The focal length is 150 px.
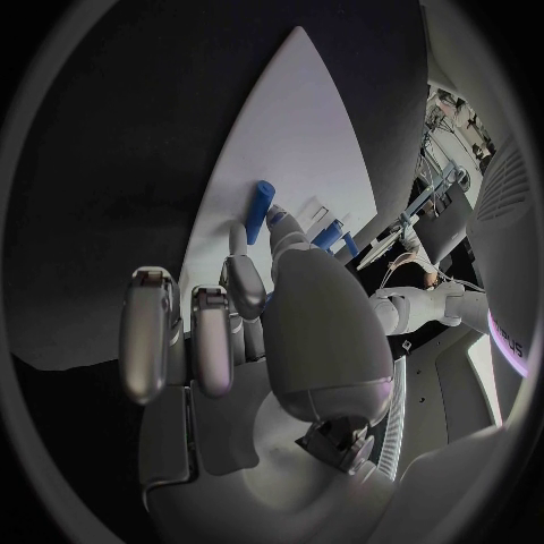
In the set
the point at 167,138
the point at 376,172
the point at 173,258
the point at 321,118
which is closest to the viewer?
the point at 167,138

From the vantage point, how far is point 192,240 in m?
0.12

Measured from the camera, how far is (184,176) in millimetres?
81

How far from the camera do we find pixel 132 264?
103 millimetres

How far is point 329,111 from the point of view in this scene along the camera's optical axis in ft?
0.28

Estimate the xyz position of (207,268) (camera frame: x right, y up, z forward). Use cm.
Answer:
(-6.5, 0.3, 15.9)

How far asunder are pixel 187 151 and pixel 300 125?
0.247 ft

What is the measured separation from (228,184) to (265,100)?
1.98 inches

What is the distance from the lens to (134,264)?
10.4 cm

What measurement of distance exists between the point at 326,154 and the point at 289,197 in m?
0.05

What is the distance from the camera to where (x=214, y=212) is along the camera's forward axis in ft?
0.36

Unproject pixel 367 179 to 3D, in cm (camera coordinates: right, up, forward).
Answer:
(15.0, 11.1, 18.5)

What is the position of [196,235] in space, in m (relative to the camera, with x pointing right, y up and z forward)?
(-0.059, 0.024, 0.117)

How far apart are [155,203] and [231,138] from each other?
6.0cm

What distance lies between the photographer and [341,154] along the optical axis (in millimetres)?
124

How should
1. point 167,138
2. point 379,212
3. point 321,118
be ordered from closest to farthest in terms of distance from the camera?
point 167,138, point 321,118, point 379,212

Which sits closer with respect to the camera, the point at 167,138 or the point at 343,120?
the point at 167,138

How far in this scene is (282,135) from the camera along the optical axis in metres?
0.09

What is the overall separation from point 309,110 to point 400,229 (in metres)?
1.65

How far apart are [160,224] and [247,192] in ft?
0.23

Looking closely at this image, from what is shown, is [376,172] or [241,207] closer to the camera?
[241,207]

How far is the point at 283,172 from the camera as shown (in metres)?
0.11
